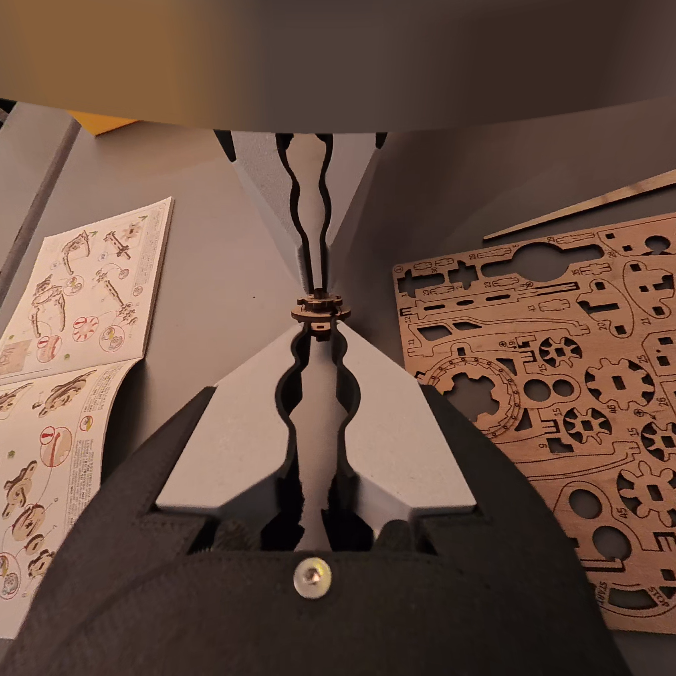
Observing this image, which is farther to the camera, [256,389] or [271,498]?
[256,389]

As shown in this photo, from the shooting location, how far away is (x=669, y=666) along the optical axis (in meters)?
0.10

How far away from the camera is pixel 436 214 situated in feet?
0.68

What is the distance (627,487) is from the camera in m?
0.12

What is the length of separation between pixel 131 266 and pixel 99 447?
5.86 inches

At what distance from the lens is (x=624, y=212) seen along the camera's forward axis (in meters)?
0.18

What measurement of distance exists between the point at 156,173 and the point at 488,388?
0.34m

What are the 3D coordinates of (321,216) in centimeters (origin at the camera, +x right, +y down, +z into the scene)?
(-1.2, -8.4, 22.9)

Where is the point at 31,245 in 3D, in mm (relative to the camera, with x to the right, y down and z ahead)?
(-301, -91, 307)

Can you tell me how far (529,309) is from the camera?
16.4cm

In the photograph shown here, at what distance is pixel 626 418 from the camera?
0.13 m

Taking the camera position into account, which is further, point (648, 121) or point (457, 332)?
point (648, 121)

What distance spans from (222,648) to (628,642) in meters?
0.14

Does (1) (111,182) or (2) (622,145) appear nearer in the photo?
(2) (622,145)

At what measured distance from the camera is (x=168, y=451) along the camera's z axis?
7.3 centimetres

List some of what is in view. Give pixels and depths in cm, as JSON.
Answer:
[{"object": "thin pointed wooden stick", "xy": [626, 194], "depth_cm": 18.0}, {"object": "laser-cut plywood parts sheet", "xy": [588, 389], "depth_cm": 14.2}, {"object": "open instruction booklet", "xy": [75, 302], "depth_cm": 24.9}, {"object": "grey table", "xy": [208, 285], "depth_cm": 22.5}, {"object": "small wooden gear assembly", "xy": [319, 311], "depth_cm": 15.6}]

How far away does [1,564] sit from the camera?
159mm
